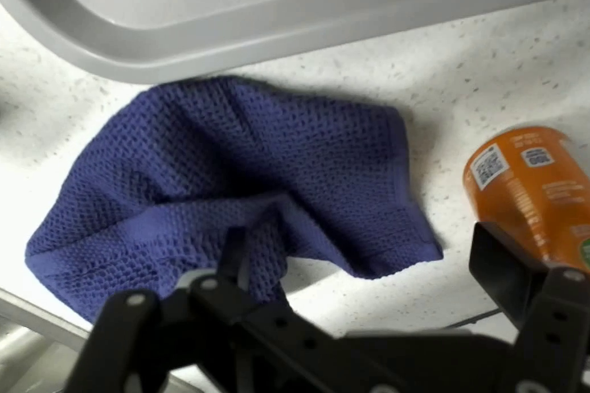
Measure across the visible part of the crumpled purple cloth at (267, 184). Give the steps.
Actual size ≈ 20.5 cm
Edges: (48, 213), (408, 167)
Size in pixels = √((408 − 48)² + (213 − 167)²) = 363 px
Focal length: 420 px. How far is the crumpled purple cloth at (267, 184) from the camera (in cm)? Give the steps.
Depth = focal length × actual size ÷ size in pixels = 420 × 20.5 ÷ 363 = 23.7 cm
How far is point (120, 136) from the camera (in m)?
0.20
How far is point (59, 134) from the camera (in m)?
0.23
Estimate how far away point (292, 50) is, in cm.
17.9
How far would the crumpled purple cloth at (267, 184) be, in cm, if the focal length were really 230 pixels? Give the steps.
Depth = focal length × actual size ÷ size in pixels = 230 × 20.5 ÷ 363 = 13.0 cm
